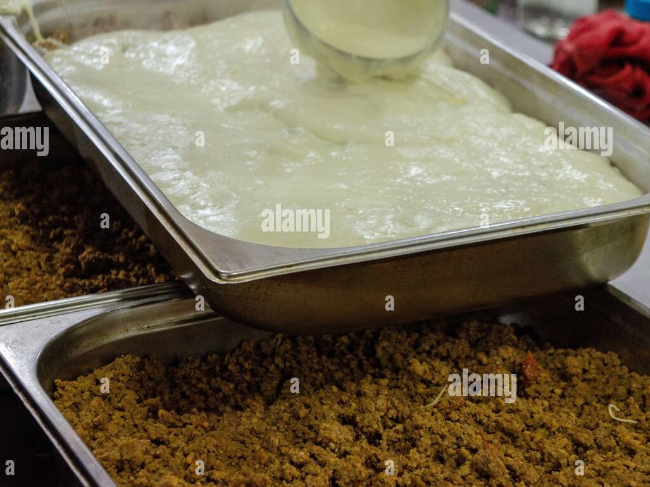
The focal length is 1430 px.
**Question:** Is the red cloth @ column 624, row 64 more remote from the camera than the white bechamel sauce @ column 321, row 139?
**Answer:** Yes.

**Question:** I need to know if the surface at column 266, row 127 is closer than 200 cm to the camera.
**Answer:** Yes.

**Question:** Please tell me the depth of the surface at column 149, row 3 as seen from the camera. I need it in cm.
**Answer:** Roughly 119.0 cm.

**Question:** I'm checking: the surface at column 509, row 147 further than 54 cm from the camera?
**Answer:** Yes.

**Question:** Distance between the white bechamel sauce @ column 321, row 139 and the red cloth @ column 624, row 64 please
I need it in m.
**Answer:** Roughly 0.310 m.

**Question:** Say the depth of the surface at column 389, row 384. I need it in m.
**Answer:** Roughly 0.836 m.

